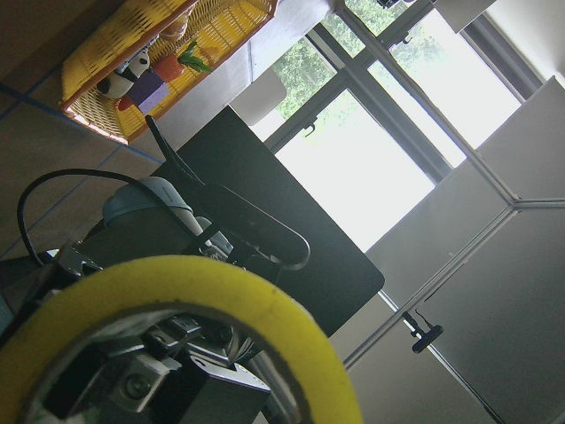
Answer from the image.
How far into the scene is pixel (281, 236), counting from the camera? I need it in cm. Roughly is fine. Roughly 28 cm.
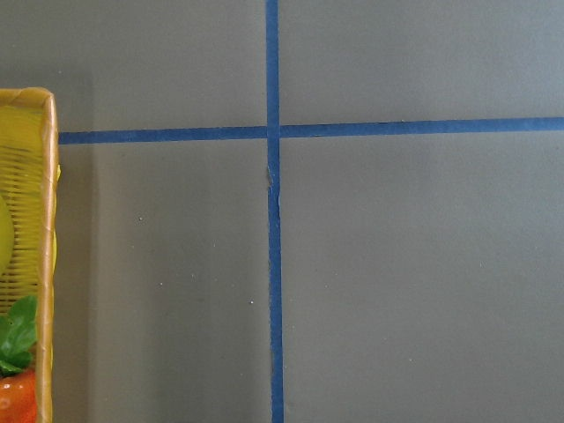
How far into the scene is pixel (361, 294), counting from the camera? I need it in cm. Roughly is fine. Roughly 34 cm.
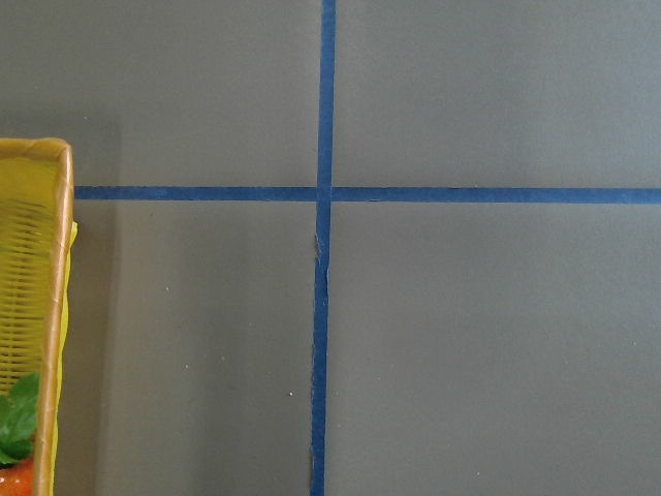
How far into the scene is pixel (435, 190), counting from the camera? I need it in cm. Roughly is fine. Roughly 33 cm.
